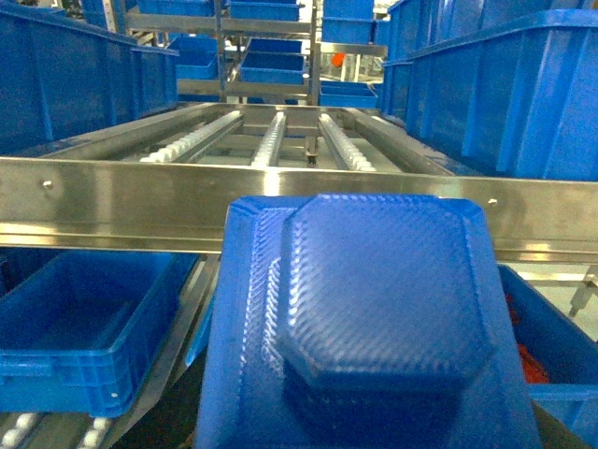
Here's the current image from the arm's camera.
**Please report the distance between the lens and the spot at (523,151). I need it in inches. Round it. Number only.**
16

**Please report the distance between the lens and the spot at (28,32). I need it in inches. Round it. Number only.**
18

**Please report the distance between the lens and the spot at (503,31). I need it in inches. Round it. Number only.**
15

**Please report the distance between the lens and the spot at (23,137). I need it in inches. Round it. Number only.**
18

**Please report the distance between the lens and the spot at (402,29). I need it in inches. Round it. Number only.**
39

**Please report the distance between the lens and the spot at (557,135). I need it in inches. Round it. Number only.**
15

